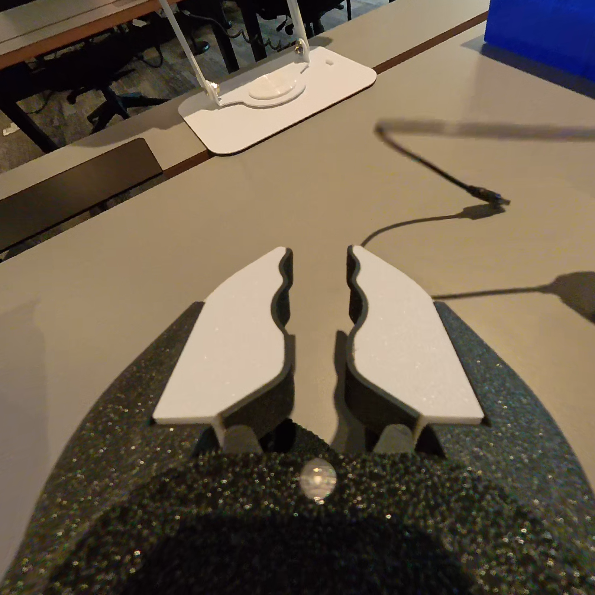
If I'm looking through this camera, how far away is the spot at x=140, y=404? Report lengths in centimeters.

7.0

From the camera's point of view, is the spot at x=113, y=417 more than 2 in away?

Yes

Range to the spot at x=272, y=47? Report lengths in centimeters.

190.6

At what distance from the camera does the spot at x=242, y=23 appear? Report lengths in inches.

112.5

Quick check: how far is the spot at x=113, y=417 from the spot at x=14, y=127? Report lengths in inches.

140.0

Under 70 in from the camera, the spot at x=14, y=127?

No

